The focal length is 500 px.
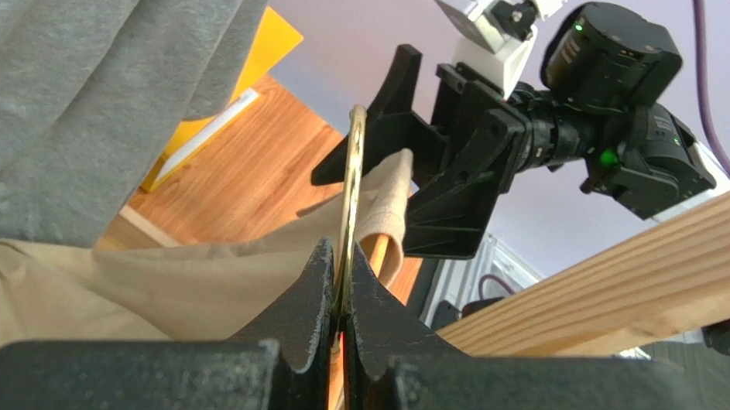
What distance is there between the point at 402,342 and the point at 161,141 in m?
0.380

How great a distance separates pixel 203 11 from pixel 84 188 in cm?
19.1

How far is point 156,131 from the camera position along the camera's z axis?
1.308 feet

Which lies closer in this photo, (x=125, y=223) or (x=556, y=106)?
(x=556, y=106)

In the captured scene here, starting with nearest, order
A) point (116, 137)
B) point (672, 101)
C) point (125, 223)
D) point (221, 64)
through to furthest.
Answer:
1. point (116, 137)
2. point (221, 64)
3. point (125, 223)
4. point (672, 101)

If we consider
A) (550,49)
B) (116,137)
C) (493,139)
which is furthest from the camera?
(116,137)

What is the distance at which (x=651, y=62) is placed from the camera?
31.0cm

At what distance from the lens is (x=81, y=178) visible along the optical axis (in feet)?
1.351

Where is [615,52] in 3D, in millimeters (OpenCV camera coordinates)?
(151, -92, 306)

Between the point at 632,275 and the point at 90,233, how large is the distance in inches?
16.62

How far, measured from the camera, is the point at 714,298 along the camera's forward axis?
18.0 centimetres

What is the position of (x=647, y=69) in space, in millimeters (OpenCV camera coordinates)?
(175, -85, 315)

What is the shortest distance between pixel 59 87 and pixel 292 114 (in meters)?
0.524

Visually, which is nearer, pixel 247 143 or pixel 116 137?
pixel 116 137

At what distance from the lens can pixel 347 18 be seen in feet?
2.551

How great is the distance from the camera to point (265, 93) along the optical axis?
0.821m

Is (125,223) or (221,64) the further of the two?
(125,223)

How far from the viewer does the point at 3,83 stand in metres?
0.308

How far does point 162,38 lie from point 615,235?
0.796m

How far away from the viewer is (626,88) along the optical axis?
1.076 feet

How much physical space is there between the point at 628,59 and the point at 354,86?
576 mm

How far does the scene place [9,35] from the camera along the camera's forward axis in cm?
27.9

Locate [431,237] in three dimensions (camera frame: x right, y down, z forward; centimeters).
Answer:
(4.2, 2.1, 32.7)
